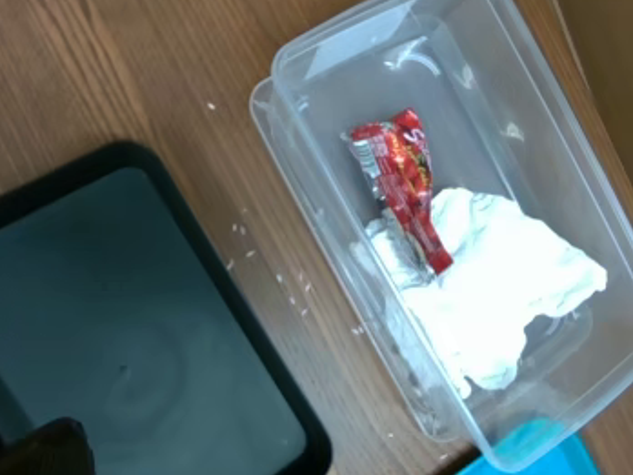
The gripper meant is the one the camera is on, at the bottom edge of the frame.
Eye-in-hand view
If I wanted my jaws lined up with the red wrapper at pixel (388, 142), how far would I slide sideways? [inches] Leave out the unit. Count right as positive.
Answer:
0.3
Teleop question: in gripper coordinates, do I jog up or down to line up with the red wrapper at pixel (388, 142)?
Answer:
down
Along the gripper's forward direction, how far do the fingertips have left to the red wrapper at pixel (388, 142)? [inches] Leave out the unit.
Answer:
15.2
